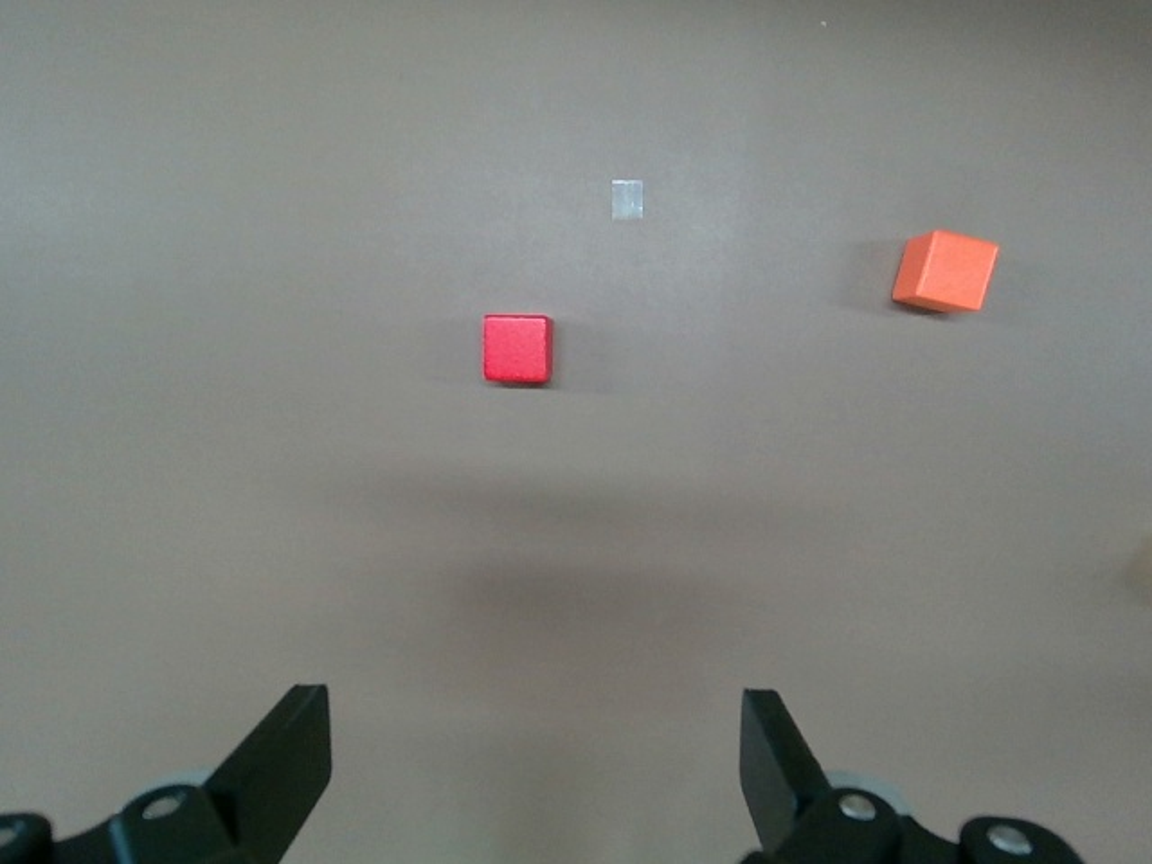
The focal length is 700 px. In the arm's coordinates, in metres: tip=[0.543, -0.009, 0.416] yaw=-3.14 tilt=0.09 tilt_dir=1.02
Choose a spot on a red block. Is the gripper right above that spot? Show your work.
Red block: pixel (517, 341)
Going straight down, the gripper lands at: (595, 429)
Gap right in the image: about -0.055 m
Gap up in the image: about 0.075 m
Image right, in the arm's axes = (cos(yaw), sin(yaw)) = (cos(-3.14), sin(-3.14)) = (-1.000, -0.002)
Image up, in the arm's axes = (-sin(yaw), cos(yaw)) = (0.002, -1.000)
Move = gap right * image right + gap up * image up = -0.055 * (-1.000, -0.002) + 0.075 * (0.002, -1.000) = (0.055, -0.075) m
Goal = tip + move = (0.543, -0.009) + (0.055, -0.075) = (0.598, -0.084) m
Length of the move = sqrt(0.055^2 + (-0.075)^2) = 0.093 m
Lined up (within 0.02 m)? 0.093 >= 0.02, so no
